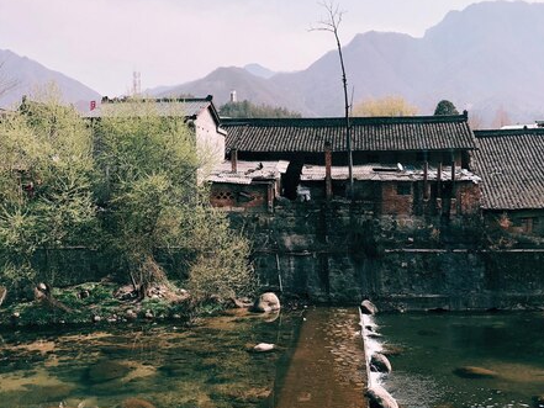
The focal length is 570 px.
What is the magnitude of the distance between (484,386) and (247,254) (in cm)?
1198

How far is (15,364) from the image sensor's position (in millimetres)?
18886

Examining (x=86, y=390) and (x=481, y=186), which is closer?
(x=86, y=390)

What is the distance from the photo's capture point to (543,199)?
27.2m

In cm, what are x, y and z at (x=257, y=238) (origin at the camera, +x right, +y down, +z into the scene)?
(-70, 166, 2756)

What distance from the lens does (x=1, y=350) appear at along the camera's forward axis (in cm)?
2041

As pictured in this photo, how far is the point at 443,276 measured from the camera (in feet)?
85.0

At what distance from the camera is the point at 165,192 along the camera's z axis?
24.8 m

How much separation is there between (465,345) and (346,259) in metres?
7.92

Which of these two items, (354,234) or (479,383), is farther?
(354,234)

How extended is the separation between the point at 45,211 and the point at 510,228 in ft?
68.8

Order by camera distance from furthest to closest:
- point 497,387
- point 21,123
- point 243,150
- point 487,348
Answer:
point 243,150
point 21,123
point 487,348
point 497,387

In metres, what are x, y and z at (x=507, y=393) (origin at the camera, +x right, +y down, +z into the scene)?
(6.54, 5.28, 15.50)

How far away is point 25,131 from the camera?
80.8ft

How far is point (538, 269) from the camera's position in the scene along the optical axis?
83.1ft

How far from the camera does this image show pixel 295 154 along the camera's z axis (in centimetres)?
3275

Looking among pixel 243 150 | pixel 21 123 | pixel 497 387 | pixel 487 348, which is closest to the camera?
pixel 497 387

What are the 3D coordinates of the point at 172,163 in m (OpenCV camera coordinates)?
(-4.38, -1.79, 25.53)

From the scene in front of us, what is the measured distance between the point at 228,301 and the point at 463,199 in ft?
39.9

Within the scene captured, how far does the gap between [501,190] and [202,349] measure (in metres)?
17.5

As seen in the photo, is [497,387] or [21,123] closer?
[497,387]

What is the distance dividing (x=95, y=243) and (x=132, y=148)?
4.38 meters

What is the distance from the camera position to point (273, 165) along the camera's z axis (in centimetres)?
3102
